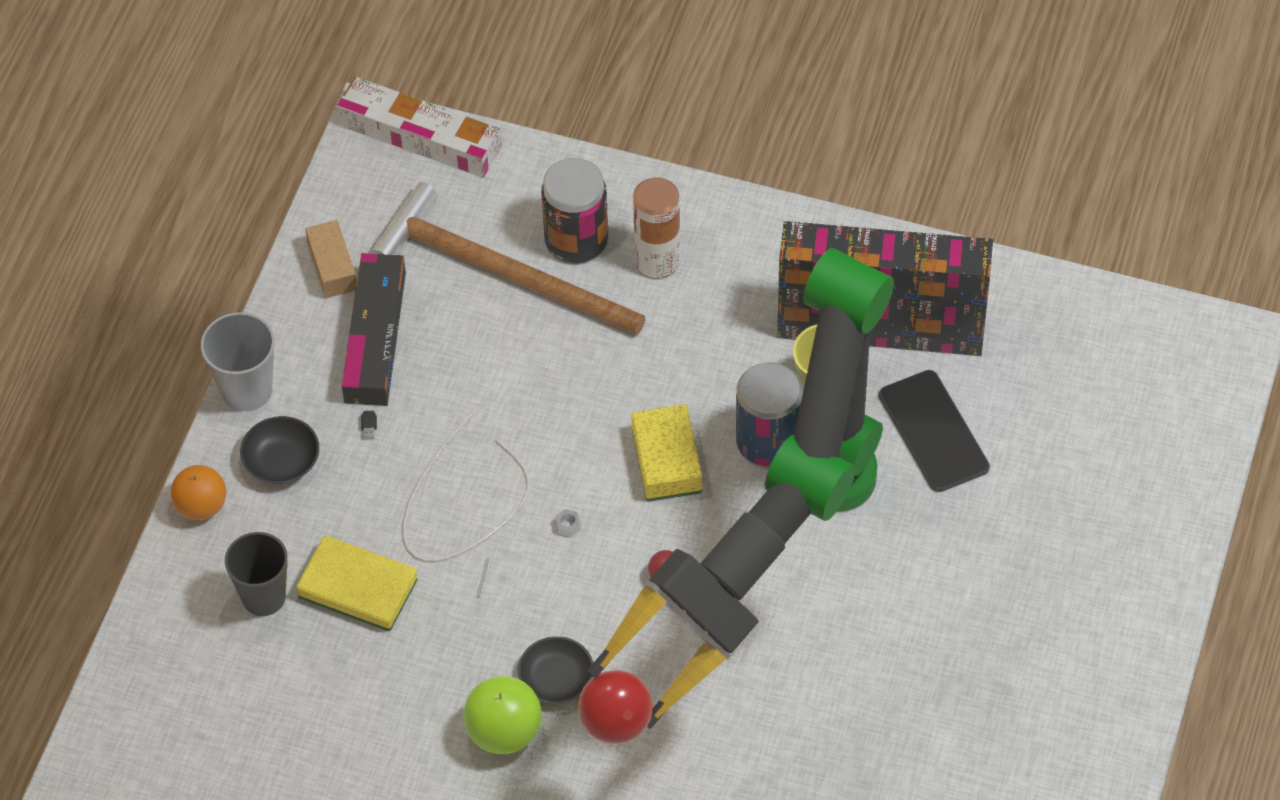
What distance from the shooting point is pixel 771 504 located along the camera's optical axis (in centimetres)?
384.6

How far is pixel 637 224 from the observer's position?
4.27m

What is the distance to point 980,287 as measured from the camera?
4.16 metres

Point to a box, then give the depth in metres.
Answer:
(331, 259), 4.327 metres

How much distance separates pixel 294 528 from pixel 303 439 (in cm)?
11.2

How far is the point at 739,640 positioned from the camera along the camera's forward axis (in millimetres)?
3849

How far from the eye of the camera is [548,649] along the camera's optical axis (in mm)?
4075

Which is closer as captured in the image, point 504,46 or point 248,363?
point 248,363

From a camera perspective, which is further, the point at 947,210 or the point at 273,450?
the point at 947,210

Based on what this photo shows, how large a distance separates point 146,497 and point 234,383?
0.93 meters

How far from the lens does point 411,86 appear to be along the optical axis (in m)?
5.46

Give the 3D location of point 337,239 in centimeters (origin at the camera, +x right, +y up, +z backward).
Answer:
(-35.2, 18.7, -434.2)

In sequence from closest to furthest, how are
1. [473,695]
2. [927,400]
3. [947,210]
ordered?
[473,695]
[927,400]
[947,210]

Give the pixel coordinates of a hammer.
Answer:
(496, 262)

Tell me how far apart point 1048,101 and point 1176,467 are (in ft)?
4.35

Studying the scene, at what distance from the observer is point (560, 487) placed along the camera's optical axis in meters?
4.20

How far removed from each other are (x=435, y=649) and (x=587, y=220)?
0.54m

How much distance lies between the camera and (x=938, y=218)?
5.31 meters

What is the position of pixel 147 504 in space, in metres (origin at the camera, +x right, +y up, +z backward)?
(-0.670, -0.142, -5.079)
